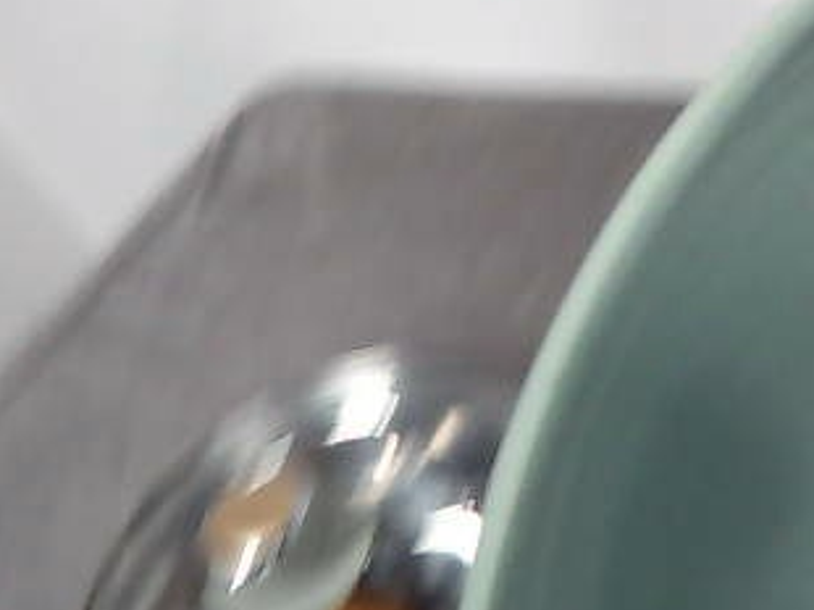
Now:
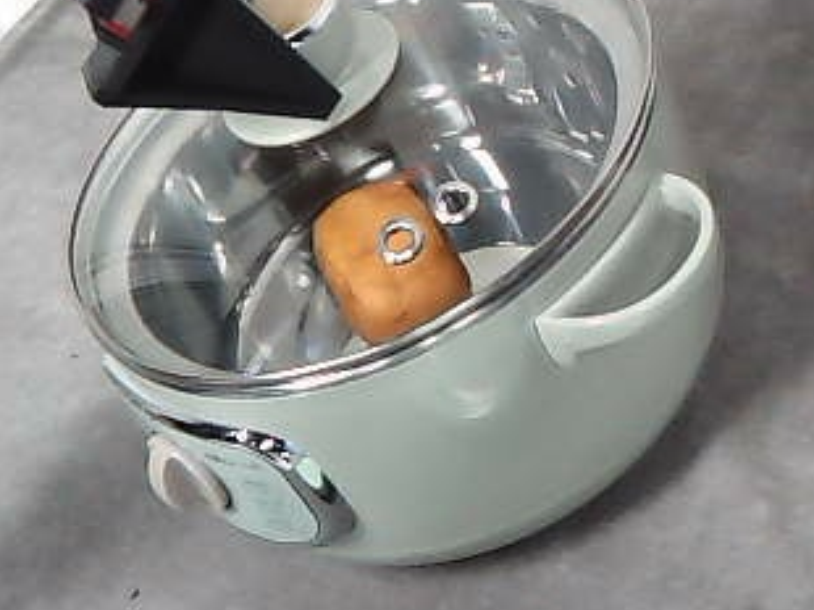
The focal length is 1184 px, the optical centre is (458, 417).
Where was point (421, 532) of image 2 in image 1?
out of view
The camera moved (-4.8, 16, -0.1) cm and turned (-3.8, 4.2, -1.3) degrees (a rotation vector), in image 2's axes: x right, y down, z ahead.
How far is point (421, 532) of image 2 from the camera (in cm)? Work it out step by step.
Match in image 1: out of view, so can't triangulate
Estimated depth: about 43.9 cm
